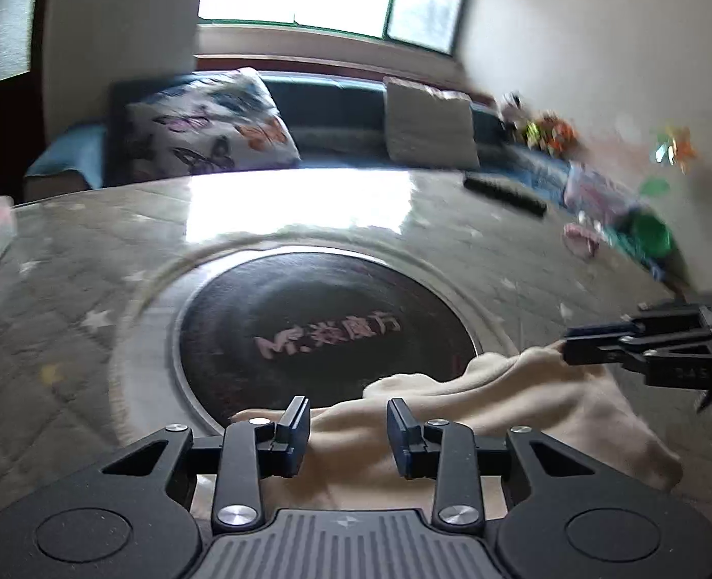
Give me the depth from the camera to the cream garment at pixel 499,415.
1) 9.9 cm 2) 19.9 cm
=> 2)
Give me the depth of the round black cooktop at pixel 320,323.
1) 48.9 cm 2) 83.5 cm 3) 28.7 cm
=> 3)
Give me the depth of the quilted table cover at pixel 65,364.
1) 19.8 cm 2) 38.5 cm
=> 1)
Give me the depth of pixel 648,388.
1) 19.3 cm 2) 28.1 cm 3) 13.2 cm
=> 2)
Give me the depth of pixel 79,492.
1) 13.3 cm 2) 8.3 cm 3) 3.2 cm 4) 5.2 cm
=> 4)
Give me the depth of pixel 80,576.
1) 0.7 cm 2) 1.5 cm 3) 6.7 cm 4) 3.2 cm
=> 4)
